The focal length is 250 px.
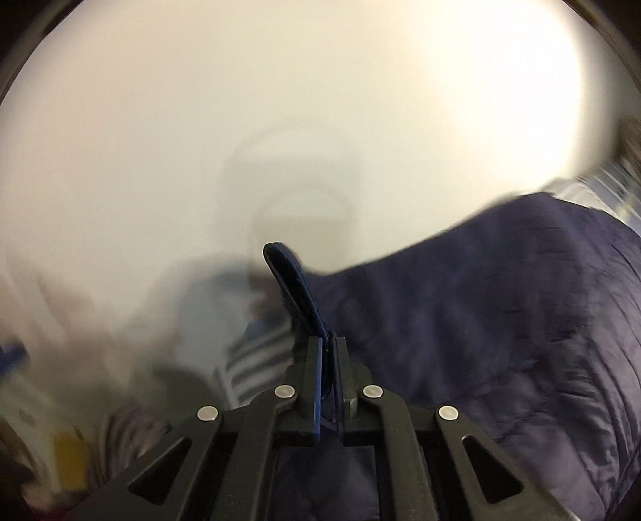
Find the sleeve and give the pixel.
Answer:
(481, 305)

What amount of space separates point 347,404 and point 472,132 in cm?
21.6

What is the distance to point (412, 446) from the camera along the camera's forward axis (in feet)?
0.16

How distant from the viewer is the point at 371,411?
69 mm

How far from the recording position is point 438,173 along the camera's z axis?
0.542 ft

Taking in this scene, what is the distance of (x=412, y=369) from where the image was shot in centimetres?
16.9

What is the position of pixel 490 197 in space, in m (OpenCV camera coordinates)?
(0.178, -0.084, 0.211)

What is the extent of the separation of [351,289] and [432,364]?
3.41 inches

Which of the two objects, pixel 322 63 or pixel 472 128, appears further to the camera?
pixel 472 128

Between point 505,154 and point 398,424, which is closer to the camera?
point 398,424

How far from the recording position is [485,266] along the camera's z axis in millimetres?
181

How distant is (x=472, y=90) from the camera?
5.14 inches

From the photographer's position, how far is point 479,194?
0.20 meters

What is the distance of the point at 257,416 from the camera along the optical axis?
0.202ft

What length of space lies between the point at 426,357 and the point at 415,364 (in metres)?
0.01

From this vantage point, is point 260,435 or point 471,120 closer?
point 260,435

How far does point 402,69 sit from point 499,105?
0.13 metres

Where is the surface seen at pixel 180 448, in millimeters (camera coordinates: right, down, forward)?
(-39, 47, 47)
